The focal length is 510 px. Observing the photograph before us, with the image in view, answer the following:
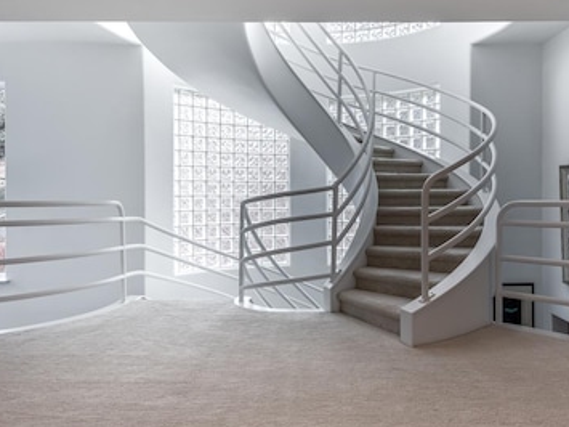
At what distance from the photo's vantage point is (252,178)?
25.6 ft

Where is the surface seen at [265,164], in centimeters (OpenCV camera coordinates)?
(-28, -76, 789)

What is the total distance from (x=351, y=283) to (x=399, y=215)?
88 cm

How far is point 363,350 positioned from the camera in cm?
326

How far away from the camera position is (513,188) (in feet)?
19.5

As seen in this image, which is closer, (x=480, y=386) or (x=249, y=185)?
(x=480, y=386)

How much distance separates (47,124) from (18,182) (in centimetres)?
77

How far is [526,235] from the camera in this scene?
5.93m

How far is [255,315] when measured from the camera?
4.33 metres

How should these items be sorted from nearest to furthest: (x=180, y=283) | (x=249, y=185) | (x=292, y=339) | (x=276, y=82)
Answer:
(x=292, y=339)
(x=276, y=82)
(x=180, y=283)
(x=249, y=185)

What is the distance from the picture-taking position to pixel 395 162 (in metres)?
5.72

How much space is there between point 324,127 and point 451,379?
134 inches

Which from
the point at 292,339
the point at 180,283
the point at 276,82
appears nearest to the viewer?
the point at 292,339

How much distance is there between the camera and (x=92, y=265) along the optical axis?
6224 mm

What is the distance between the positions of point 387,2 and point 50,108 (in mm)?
4617

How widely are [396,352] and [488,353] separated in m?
0.57

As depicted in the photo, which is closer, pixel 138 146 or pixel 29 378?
pixel 29 378

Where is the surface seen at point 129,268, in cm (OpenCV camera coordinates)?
(-183, 65, 630)

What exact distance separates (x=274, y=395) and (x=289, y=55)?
6017 millimetres

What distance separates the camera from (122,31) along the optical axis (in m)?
6.03

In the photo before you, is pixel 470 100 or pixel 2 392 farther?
pixel 470 100

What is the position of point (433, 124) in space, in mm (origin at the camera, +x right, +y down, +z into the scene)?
(2027, -1209, 6746)

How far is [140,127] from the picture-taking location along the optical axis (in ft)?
21.0
